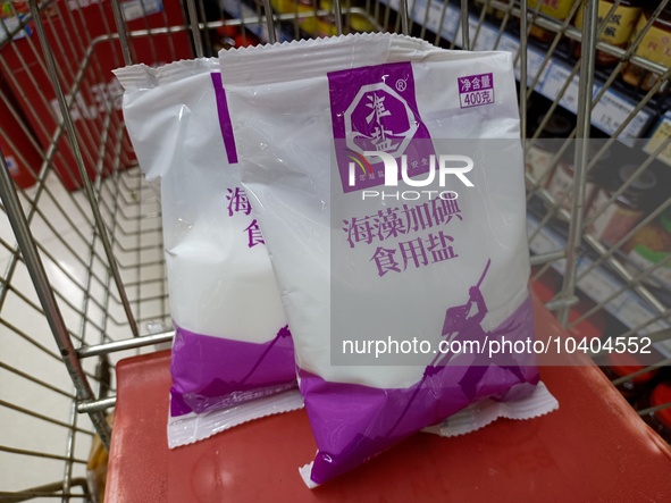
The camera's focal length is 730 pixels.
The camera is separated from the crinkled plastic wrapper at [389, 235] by 0.338 m.
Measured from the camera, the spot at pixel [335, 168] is 0.336 m away.
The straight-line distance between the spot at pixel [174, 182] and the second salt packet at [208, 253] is 0.039 m.
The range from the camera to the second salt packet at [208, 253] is 0.356 m.
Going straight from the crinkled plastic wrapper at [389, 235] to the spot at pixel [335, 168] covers 0.040 m.
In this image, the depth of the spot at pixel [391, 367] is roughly 0.333 m.
